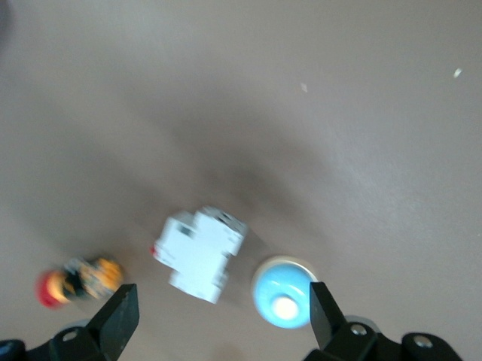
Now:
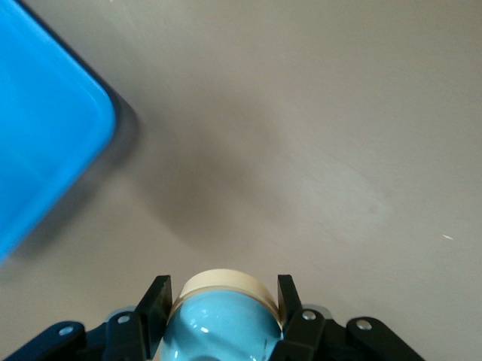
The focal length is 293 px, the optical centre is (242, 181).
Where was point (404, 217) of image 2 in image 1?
[253, 68]
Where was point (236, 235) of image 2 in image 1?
[96, 102]
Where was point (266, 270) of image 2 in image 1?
[125, 137]
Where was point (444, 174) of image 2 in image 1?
[290, 15]
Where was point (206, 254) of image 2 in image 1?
[72, 125]
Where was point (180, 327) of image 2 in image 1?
moved
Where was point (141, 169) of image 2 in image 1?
[11, 44]
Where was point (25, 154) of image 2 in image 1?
out of view
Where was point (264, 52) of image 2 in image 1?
out of view
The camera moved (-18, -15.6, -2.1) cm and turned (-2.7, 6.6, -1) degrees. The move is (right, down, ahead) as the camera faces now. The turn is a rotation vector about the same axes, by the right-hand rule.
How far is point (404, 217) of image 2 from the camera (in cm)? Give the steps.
Same point in image 1: (253, 68)
Lens distortion: small
With the camera's turn undone = (253, 68) rotated by (2.7, -6.6, 1) degrees = (221, 52)
Shift in x = 221 - 404 = -183 px
Pixels from centre = 221 - 242 = -21 px
Depth = (focal length * move right - pixels from centre * move ahead) / shift = (293 * (-18) - (-21) * (-2.1)) / (-183) = (-5274 - 44.1) / (-183) = -5318.1 / (-183) = 29.1 cm
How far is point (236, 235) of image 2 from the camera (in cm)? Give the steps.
Same point in image 1: (96, 102)
Lens distortion: small
With the camera's turn undone = (96, 102) rotated by (2.7, -6.6, 1) degrees = (50, 78)
Shift in x = 50 - 236 = -186 px
Pixels from centre = 50 - 242 = -192 px
Depth = (focal length * move right - pixels from centre * move ahead) / shift = (293 * (-18) - (-192) * (-2.1)) / (-186) = (-5274 - 403.2) / (-186) = -5677.2 / (-186) = 30.5 cm
